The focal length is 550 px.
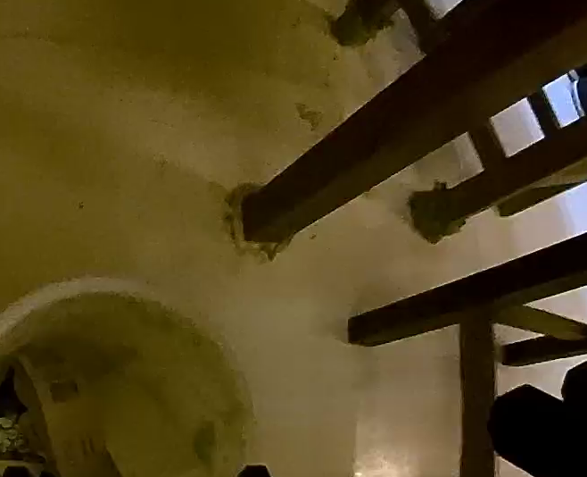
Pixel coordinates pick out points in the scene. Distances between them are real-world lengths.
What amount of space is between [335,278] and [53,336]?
33.1cm

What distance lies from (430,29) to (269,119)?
0.829 feet

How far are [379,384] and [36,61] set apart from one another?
0.481 meters

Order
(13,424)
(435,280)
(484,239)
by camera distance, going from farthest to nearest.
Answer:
(484,239) > (435,280) > (13,424)

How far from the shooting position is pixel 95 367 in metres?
0.355

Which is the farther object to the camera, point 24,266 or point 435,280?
point 435,280

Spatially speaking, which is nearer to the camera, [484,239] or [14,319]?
[14,319]

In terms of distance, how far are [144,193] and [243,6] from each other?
315 mm

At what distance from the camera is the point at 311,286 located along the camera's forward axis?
561 mm

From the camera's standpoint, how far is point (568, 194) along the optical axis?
101.5 centimetres

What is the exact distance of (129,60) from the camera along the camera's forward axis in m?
0.527

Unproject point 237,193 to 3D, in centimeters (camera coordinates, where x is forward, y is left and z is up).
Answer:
(54.6, 5.4, 4.5)

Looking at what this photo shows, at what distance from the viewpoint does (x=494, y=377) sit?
0.433 metres

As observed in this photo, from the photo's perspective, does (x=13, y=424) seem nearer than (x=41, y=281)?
Yes

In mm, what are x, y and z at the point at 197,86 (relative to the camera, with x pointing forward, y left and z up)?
(564, 94, 163)

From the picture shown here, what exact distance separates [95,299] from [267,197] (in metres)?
0.265

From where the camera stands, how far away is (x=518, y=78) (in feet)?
1.012

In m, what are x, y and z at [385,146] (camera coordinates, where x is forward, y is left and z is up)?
(0.398, -0.070, 0.068)

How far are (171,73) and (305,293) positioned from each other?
10.42 inches

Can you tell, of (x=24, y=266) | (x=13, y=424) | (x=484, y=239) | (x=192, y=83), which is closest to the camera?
(x=13, y=424)

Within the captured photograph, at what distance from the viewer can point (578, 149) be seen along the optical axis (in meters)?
0.524

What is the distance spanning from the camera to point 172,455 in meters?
0.344

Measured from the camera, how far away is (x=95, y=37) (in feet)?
1.683
